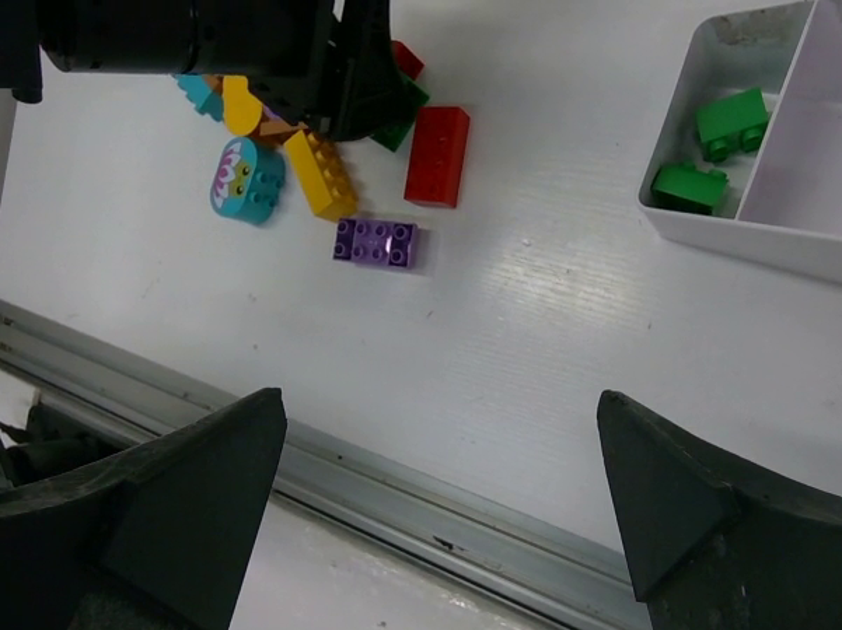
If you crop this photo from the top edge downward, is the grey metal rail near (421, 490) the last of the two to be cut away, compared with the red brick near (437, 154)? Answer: yes
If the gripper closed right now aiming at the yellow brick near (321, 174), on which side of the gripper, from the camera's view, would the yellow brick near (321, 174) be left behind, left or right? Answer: left
